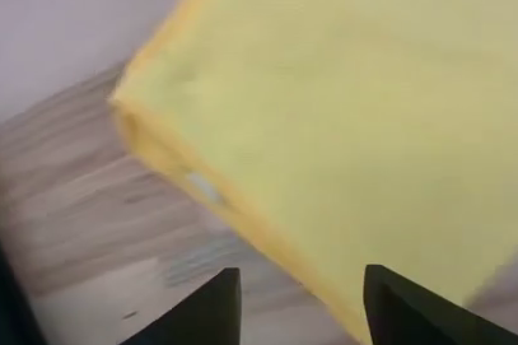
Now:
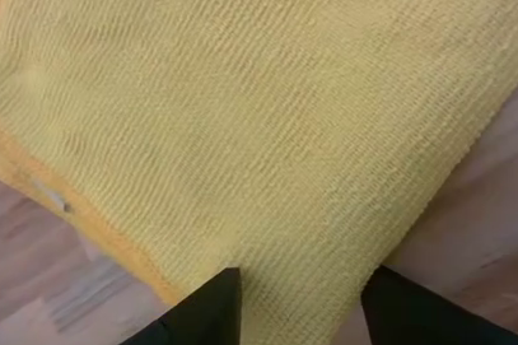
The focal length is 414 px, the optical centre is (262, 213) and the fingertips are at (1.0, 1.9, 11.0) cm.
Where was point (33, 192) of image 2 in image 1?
[184, 182]
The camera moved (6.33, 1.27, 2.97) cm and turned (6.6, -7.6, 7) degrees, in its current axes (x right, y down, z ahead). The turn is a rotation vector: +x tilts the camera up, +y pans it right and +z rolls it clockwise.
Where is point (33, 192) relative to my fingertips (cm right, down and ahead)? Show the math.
Same point in image 1: (184, 182)
Lens distortion: small
With the camera's turn undone = (184, 182) rotated by (-6.6, 7.6, -7) degrees = (240, 236)
Disparity in x = 240 − 33 = 207 px
Pixels from centre = 240 − 262 = -22 px
Depth = (focal length × move right − pixels from centre × move ahead) ÷ disparity = (414 × 6.33 − (-22) × 2.97) ÷ 207 = (2620.62 − (-65.34)) ÷ 207 = 2685.96 ÷ 207 = 13.0 cm
Right of the camera = (x − centre x) × depth ÷ focal length = (33 − 262) × 13.0 ÷ 414 = -7.2 cm
Down from the camera = (y − centre y) × depth ÷ focal length = (192 − 213) × 13.0 ÷ 414 = -0.7 cm
From the fingertips = (right, down, depth) − fingertips = (-7.2, -0.7, 13.0) − (1.0, 1.9, 11.0) = (-8.2, -2.6, 2.0) cm
Between the fingers? no
